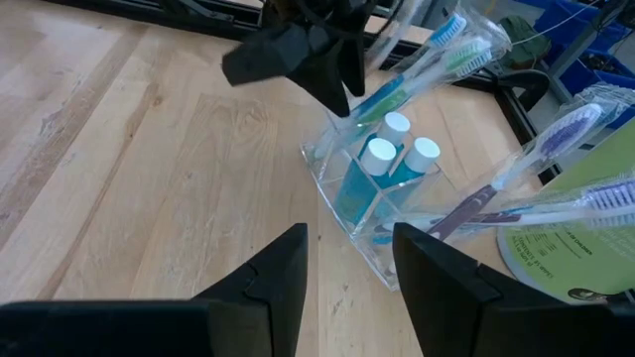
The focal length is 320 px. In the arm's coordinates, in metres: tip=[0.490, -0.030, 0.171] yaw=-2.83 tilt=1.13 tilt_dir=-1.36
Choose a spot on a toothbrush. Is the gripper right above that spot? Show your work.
Toothbrush: at (566, 132)
Spot straight below the gripper: below the picture
Error right in the picture ≈ 0.110 m
Error up in the picture ≈ 0.063 m
Picture right, in the arm's axes = (cos(yaw), sin(yaw)) = (cos(-2.83), sin(-2.83)) = (-0.952, -0.307)
Picture up, in the arm's axes = (-sin(yaw), cos(yaw)) = (0.307, -0.952)
Move = error right · picture right + error up · picture up = 0.110 · (-0.952, -0.307) + 0.063 · (0.307, -0.952) = (-0.085, -0.094) m
New position = tip + move = (0.490, -0.030) + (-0.085, -0.094) = (0.405, -0.124) m
Distance to move = √((-0.085)² + (-0.094)²) = 0.127 m
Lined up (within 0.02 m)? 0.127 ≥ 0.02, so no
